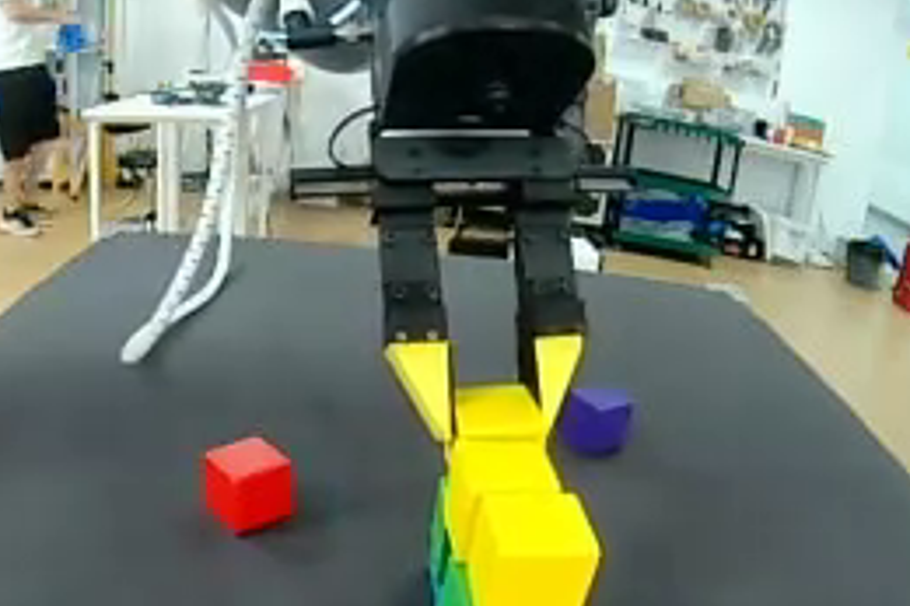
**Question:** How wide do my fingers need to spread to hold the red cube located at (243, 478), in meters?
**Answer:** 0.040 m

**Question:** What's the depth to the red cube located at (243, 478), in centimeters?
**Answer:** 32.1 cm

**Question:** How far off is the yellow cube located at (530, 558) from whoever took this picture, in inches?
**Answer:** 7.7 in

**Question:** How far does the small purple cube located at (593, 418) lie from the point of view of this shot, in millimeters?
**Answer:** 407 mm

